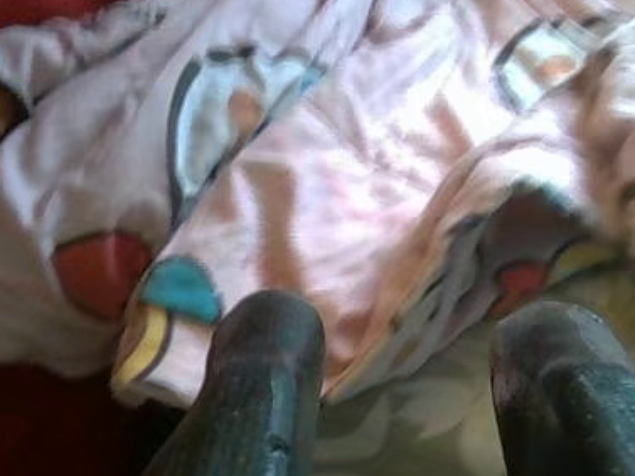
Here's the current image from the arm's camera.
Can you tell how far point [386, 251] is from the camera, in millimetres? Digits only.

400

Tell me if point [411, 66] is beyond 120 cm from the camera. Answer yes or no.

no

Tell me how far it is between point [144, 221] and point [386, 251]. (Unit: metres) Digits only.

0.145

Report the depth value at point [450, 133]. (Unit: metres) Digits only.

0.498

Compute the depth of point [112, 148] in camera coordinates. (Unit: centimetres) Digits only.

42.0

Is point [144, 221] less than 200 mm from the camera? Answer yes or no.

no

